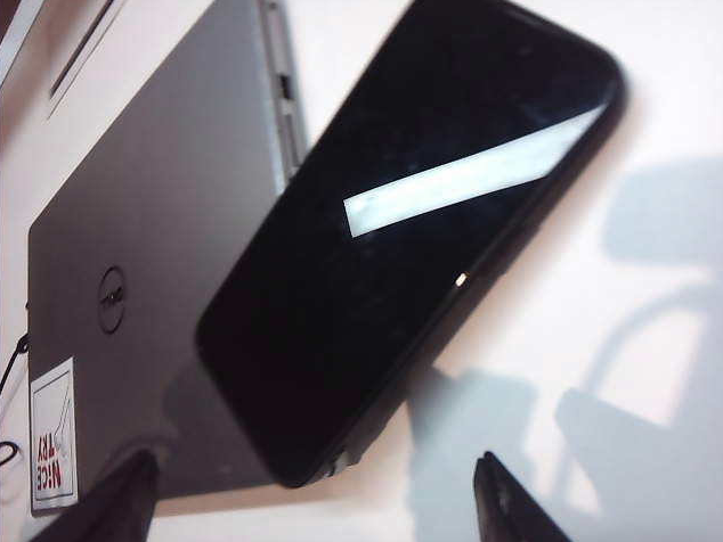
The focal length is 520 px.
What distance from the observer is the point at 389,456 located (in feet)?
0.60

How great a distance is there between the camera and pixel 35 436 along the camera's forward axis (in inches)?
15.14

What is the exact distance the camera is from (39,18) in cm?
57.5

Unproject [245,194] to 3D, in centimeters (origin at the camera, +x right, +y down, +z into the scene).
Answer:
(-5.0, -3.3, 22.6)

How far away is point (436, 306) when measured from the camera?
15.3 centimetres

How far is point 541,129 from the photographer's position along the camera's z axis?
14.3 centimetres

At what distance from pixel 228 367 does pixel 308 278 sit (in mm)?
51

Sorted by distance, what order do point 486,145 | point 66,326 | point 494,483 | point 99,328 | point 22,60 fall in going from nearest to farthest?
point 494,483, point 486,145, point 99,328, point 66,326, point 22,60

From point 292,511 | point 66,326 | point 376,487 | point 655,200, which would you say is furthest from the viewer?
point 66,326

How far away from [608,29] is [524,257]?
68 mm

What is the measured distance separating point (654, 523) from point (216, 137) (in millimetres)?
224

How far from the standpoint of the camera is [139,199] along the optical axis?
299 mm

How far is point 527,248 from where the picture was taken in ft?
0.51

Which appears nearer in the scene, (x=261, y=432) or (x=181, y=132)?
(x=261, y=432)

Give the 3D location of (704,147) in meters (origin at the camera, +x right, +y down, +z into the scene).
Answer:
(0.084, -0.030, 0.126)

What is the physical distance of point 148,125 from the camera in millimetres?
300

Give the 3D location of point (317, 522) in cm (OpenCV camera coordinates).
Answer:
(-1.7, 9.8, 20.4)

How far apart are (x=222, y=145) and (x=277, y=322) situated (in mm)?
101

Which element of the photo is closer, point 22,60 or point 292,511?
point 292,511

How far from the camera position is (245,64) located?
0.24m

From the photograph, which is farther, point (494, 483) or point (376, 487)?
point (376, 487)

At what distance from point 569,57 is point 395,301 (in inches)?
3.31

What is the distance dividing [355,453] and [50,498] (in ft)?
0.92
